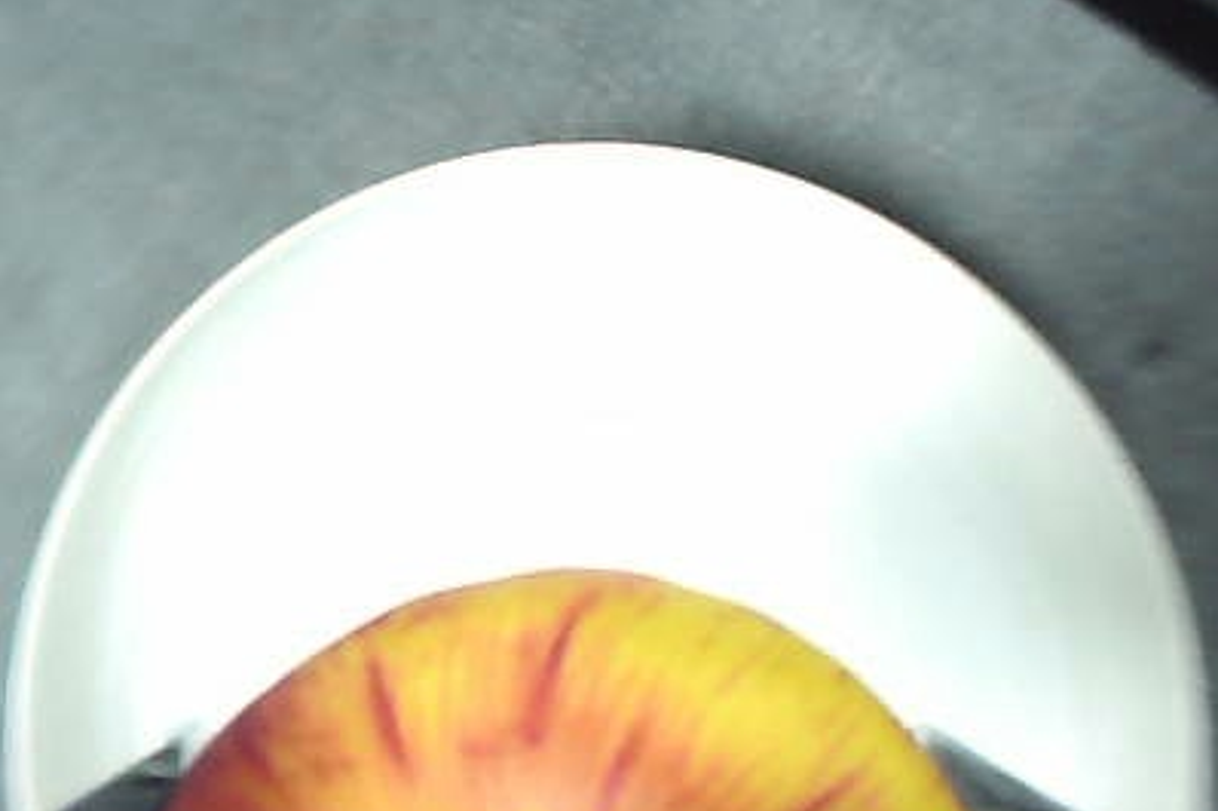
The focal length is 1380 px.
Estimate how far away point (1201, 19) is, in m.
0.25
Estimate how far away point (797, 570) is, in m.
0.26
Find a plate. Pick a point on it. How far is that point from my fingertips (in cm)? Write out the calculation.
Where the fingertips would meet: pixel (558, 770), depth ≈ 13.4 cm
Plate: pixel (668, 362), depth ≈ 26.3 cm
Ahead = object depth − fingertip depth = 26.3 − 13.4 = 12.9 cm
Right of the fingertips ≈ 2.1 cm
Down from the fingertips ≈ -5.3 cm
Straight-line distance = √(ahead² + right² + down²) = √(12.9² + 2.1² + (-5.3)²) = 14.1 cm
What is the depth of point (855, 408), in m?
0.25
